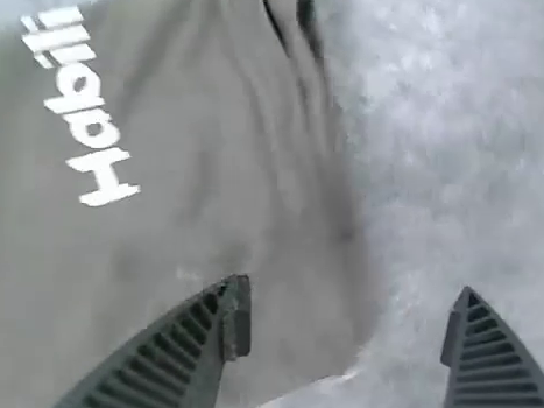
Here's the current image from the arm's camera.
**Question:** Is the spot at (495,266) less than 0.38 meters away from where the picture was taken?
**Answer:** yep

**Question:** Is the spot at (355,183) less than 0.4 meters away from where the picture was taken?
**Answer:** yep

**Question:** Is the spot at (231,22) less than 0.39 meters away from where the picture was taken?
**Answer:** yep

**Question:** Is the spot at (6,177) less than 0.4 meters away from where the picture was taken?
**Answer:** yep

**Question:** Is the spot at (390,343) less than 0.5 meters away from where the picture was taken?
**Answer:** yep

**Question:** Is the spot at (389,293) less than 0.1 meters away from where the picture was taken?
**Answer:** nope

